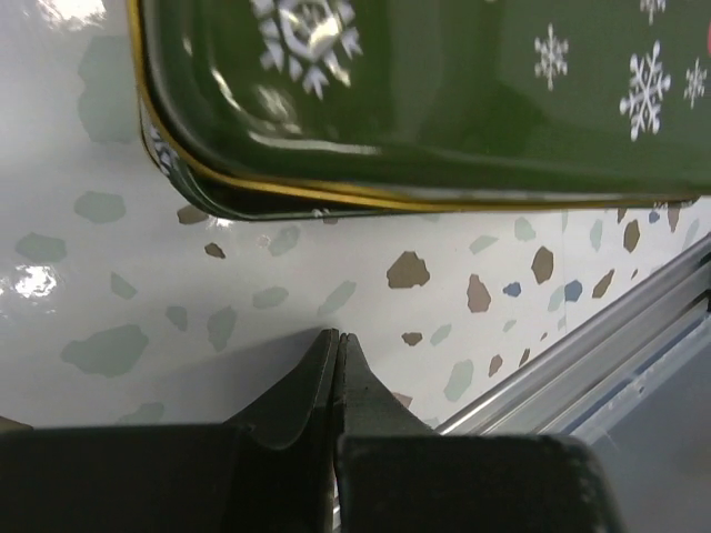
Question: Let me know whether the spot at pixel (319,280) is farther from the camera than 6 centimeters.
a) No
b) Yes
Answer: b) Yes

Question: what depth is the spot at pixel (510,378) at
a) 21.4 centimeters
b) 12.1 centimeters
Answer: a) 21.4 centimeters

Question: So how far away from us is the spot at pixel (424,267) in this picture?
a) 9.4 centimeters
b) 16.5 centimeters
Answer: b) 16.5 centimeters

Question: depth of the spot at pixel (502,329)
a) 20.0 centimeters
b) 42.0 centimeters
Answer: a) 20.0 centimeters

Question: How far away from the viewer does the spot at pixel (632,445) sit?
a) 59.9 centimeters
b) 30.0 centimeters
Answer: b) 30.0 centimeters

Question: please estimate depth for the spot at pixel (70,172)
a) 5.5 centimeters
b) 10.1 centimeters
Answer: b) 10.1 centimeters

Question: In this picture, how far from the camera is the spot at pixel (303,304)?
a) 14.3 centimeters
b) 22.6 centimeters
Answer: a) 14.3 centimeters

